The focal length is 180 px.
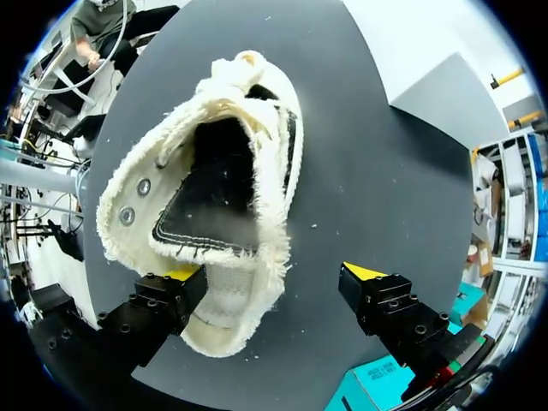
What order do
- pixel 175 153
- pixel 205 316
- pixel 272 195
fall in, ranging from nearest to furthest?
pixel 272 195, pixel 175 153, pixel 205 316

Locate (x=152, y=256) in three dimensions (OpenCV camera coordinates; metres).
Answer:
(-0.075, 0.032, 0.089)

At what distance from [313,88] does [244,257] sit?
0.632 ft

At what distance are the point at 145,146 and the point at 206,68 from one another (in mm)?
169

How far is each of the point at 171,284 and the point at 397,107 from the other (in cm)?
30.8

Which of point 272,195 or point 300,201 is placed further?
point 300,201

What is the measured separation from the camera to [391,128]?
184mm

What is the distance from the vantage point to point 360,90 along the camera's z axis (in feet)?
0.600

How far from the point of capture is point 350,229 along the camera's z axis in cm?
17.2

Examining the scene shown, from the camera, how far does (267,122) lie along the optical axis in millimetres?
83

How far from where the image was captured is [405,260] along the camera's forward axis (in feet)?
0.584

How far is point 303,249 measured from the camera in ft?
0.544

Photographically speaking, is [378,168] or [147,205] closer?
[147,205]

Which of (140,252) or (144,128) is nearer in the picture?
(140,252)

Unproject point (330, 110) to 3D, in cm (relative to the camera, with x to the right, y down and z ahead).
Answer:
(6.2, -10.4, 17.6)

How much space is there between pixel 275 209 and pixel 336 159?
0.130 m

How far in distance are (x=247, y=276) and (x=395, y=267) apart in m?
0.173

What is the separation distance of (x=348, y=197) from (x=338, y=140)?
60 mm

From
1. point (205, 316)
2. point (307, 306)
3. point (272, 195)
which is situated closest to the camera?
point (272, 195)

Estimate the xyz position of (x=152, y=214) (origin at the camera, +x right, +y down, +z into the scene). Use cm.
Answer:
(-7.0, 0.6, 8.7)

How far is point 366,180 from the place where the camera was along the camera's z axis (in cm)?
17.6

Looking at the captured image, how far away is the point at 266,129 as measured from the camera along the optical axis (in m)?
0.081

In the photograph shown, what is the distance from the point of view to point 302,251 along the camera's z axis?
0.166 metres
